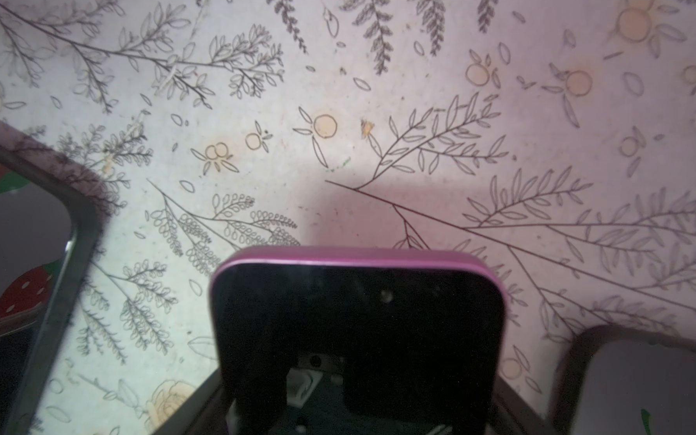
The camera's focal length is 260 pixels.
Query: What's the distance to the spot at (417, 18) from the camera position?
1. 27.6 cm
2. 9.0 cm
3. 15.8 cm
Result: 2
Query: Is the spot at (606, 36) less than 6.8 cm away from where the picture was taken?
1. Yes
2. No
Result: 2
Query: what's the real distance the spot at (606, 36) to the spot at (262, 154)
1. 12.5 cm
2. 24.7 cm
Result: 1
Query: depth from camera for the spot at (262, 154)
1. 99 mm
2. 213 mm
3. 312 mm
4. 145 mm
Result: 1
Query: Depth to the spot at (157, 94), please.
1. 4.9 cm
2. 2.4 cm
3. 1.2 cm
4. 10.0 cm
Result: 4
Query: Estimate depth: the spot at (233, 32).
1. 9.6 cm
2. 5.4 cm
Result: 1
